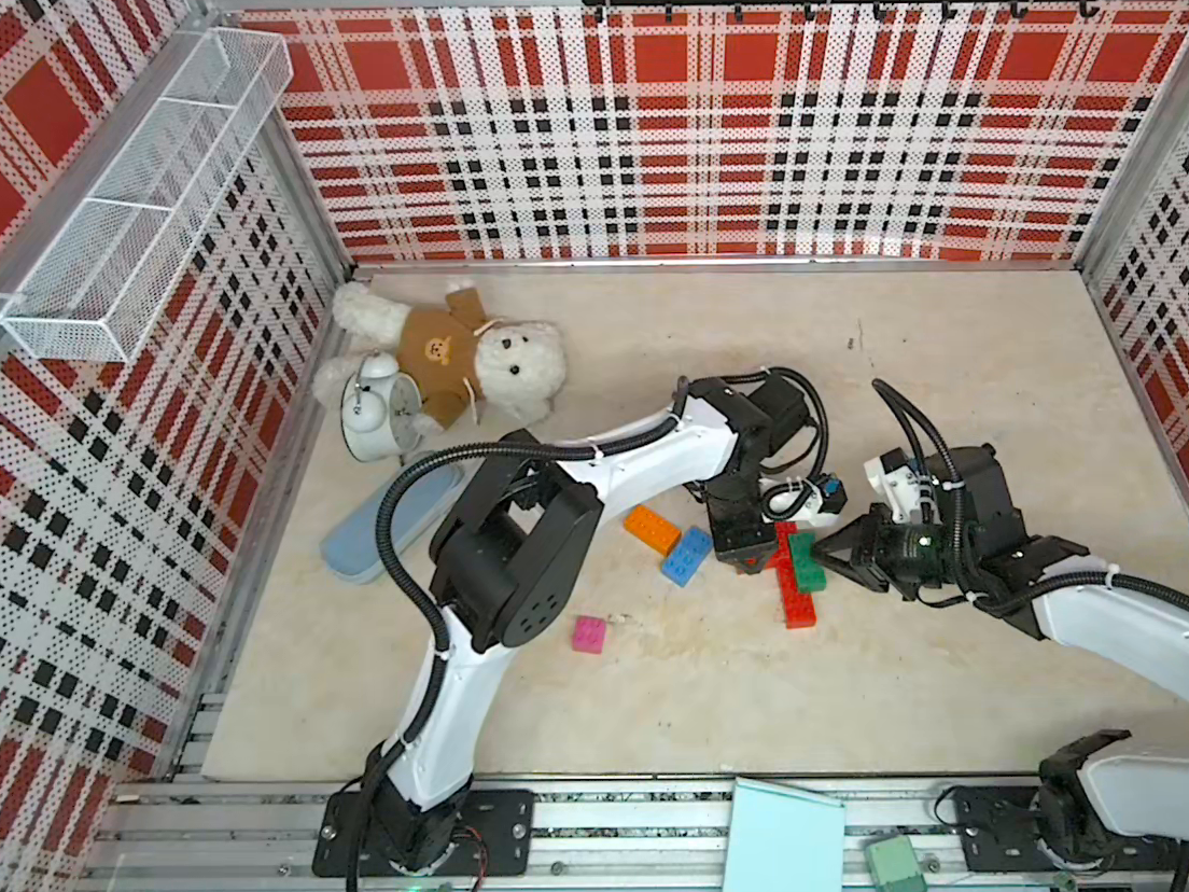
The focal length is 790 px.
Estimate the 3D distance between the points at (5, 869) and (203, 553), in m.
0.331
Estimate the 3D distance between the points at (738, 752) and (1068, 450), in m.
0.565
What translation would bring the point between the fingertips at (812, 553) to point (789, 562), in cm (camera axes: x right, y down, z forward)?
-2.0, 2.1, 3.7
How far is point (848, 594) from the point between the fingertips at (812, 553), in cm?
8.9
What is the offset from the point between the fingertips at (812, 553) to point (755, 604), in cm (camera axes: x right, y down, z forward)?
-5.8, 6.8, 3.7
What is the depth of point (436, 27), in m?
0.969
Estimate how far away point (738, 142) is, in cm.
113.2
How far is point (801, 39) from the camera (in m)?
0.993
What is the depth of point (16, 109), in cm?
66.7
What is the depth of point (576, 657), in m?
0.857
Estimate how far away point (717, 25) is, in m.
0.971
